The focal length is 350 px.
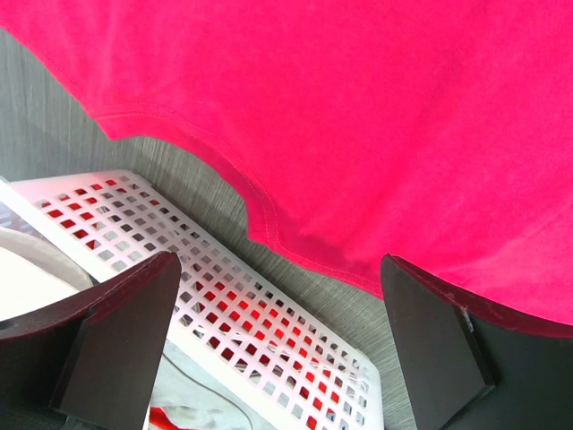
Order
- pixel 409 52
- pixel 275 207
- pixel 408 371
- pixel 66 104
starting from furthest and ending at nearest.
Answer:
1. pixel 66 104
2. pixel 275 207
3. pixel 409 52
4. pixel 408 371

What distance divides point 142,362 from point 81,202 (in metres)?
0.162

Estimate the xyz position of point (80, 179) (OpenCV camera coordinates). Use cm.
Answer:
(-14.9, -2.7, 25.0)

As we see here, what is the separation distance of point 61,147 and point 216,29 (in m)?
0.217

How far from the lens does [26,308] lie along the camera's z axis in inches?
9.75

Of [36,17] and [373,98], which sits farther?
[36,17]

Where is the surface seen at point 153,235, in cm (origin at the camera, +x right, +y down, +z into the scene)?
(-9.4, 1.3, 24.6)

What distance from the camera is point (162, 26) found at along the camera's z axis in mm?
216

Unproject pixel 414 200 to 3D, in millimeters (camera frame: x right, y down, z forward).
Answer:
(75, -10, 208)

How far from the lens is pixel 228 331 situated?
21.8cm

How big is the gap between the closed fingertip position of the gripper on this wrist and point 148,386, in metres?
0.066

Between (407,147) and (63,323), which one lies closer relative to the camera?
(63,323)

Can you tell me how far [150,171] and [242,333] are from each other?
6.22 inches

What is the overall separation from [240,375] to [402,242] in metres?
0.127

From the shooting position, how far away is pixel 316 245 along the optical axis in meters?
0.252

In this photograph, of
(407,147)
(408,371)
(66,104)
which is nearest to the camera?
(408,371)

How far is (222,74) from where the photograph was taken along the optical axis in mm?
216

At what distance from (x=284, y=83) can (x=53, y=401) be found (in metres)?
0.183

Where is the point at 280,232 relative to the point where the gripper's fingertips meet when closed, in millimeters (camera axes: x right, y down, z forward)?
(-2, -7, 109)

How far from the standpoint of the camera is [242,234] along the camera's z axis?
286mm

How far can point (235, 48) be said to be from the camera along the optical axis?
204mm

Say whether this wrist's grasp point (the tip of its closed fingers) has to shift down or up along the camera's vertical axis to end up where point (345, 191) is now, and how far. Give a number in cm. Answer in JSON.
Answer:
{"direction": "up", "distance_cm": 3.4}

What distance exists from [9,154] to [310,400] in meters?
0.394

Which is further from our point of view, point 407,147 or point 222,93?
point 222,93

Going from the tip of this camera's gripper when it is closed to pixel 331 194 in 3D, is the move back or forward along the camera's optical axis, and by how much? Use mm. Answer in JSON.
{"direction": "forward", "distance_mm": 78}

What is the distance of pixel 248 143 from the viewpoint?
234mm

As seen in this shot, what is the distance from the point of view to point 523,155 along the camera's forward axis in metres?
0.173
